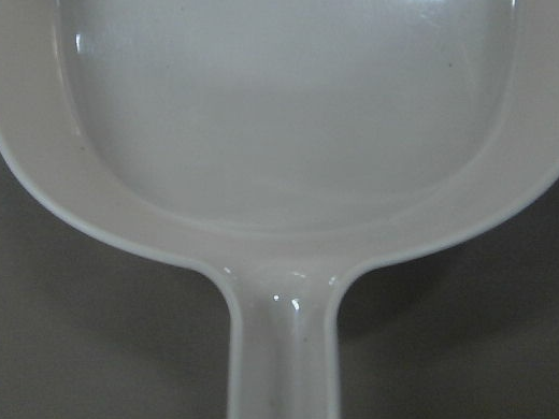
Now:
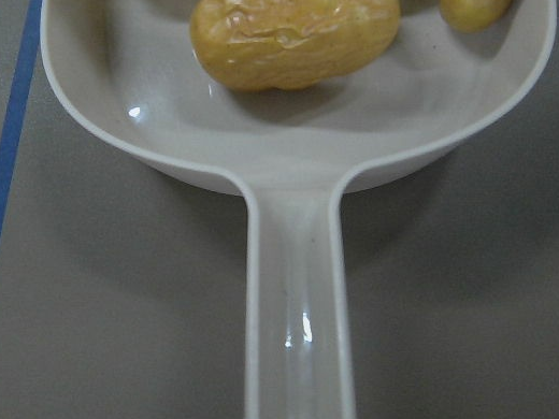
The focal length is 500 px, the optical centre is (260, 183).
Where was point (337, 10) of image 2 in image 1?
moved
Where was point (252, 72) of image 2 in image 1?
moved
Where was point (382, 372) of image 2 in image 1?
out of view
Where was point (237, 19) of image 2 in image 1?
moved
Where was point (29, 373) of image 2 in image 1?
out of view
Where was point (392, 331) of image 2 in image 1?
[395, 374]
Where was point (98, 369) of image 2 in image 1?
out of view
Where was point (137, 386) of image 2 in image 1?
out of view
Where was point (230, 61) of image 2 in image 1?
moved
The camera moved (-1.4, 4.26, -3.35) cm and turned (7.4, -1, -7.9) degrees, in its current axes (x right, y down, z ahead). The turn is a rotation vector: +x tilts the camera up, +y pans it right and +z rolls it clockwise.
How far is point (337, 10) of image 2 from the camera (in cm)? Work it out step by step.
Match in image 1: it moved, so can't triangulate
Depth ~ 20.2 cm
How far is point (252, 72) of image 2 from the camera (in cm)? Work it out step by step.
Match in image 1: it moved, so can't triangulate
Depth ~ 21.4 cm
